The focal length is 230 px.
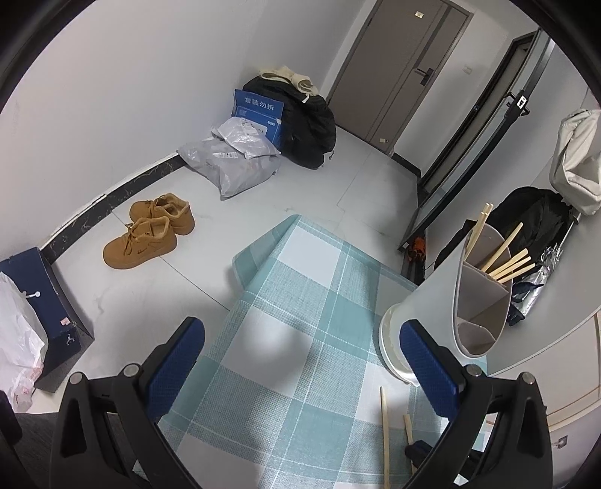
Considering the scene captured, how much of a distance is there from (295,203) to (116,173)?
80.9 cm

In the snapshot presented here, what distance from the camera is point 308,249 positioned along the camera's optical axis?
31.4cm

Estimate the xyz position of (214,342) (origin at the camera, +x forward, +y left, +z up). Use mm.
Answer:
(195, 80, -80)

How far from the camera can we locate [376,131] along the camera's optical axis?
2.077 m

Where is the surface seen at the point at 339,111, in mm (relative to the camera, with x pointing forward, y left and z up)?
(2090, -417, 1543)

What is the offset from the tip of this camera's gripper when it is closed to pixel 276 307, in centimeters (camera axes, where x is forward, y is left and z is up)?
(11.4, 2.5, -2.0)

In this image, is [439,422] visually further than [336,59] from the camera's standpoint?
No

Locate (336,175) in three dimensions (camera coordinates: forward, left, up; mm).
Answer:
(1401, -230, 513)

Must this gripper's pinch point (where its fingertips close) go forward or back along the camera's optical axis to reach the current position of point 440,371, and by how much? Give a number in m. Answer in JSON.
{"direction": "back", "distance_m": 0.064}

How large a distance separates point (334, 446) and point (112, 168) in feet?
3.188

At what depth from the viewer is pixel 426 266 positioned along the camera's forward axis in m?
1.043

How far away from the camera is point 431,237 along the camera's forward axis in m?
1.149

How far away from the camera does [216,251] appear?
29.99 inches

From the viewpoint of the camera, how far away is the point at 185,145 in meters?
0.882

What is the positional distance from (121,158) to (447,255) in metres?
1.170

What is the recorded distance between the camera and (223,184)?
2.831ft

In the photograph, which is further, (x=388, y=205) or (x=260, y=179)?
(x=388, y=205)

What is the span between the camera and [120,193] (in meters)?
0.678

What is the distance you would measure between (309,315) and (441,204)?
933 mm

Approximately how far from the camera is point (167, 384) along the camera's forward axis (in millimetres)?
65

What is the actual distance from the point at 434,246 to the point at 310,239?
101.0 centimetres

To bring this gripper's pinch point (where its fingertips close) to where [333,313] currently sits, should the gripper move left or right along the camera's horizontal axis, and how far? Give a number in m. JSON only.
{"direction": "right", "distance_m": 0.039}

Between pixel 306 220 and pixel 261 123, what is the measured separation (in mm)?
965

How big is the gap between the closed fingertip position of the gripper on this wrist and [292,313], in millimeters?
120

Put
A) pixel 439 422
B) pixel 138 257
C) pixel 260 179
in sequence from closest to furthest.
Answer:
1. pixel 439 422
2. pixel 138 257
3. pixel 260 179

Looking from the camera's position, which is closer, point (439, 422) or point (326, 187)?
point (439, 422)

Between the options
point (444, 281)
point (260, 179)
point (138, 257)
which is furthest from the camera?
point (260, 179)
